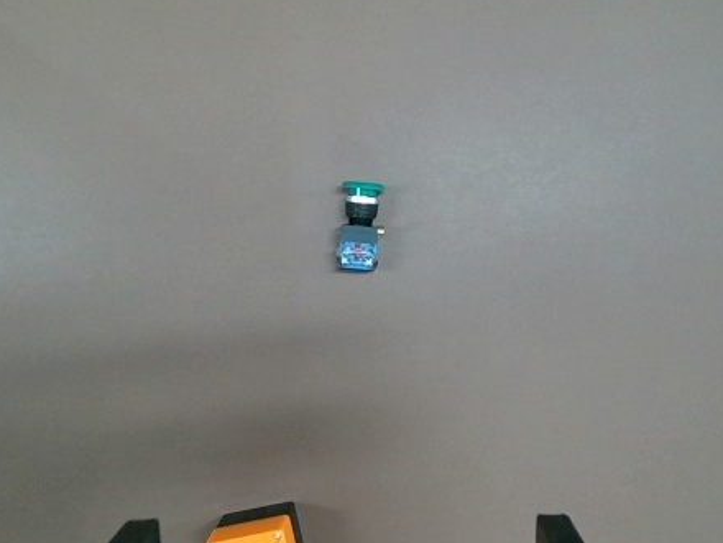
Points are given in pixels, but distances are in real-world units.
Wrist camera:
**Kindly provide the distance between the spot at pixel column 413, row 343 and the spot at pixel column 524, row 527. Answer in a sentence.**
The spot at pixel column 413, row 343 and the spot at pixel column 524, row 527 are 21.1 cm apart.

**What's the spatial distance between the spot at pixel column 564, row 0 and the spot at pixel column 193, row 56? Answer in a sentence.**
Measured in 3D, the distance from the spot at pixel column 564, row 0 to the spot at pixel column 193, row 56 is 33.6 cm.

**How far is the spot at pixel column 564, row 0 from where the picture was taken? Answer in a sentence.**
The spot at pixel column 564, row 0 sits 56.6 cm from the camera.

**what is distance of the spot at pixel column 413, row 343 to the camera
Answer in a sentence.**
The spot at pixel column 413, row 343 has a depth from the camera of 59.2 cm.

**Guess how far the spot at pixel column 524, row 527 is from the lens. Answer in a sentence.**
Relative to the camera, the spot at pixel column 524, row 527 sits at a depth of 59.7 cm.

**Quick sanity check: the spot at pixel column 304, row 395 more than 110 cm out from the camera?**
no

